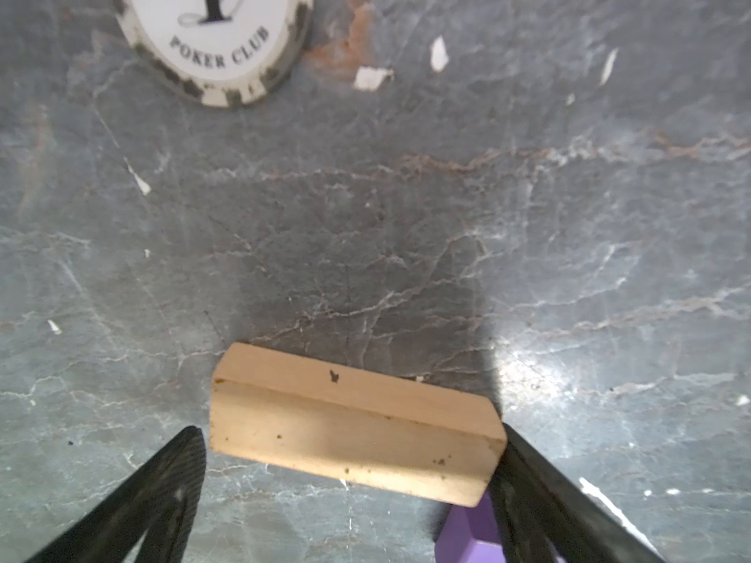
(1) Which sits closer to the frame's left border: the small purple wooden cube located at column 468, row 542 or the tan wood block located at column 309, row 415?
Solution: the tan wood block
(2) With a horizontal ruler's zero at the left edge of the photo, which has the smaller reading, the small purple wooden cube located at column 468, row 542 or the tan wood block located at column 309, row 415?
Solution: the tan wood block
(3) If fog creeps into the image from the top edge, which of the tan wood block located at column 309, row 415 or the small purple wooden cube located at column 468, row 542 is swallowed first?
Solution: the tan wood block
